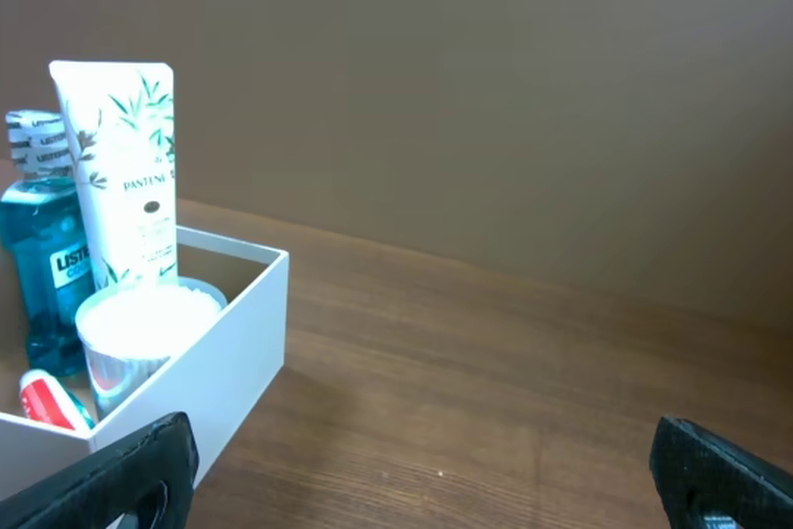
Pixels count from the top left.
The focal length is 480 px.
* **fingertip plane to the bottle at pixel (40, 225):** 19 cm
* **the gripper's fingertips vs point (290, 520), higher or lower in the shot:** higher
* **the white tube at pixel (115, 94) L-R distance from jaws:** left by 18 cm
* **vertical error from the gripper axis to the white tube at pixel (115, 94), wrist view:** up by 5 cm
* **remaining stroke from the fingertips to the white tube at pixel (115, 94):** 21 cm
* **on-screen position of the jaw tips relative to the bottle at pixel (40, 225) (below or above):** below
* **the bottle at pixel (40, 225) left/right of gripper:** left
